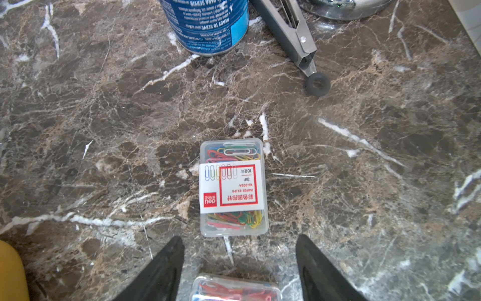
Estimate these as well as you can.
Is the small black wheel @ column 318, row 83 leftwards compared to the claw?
No

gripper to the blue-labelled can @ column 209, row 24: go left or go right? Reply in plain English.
Measured against the claw, the blue-labelled can @ column 209, row 24 lies left.

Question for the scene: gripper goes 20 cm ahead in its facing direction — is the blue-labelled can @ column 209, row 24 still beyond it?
No

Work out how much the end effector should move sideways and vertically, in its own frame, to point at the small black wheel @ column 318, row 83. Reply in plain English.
The alignment correction needed for the small black wheel @ column 318, row 83 in the gripper's frame is 7.5 cm to the right and 6.8 cm up.

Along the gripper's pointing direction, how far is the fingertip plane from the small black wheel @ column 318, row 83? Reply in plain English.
The forward distance from the fingertips along the gripper's axis to the small black wheel @ column 318, row 83 is 11.2 cm.

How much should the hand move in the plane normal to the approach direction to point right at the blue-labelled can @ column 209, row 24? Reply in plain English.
To center the blue-labelled can @ column 209, row 24 on the tool axis, the gripper moves 2.7 cm to the left and 11.3 cm up.

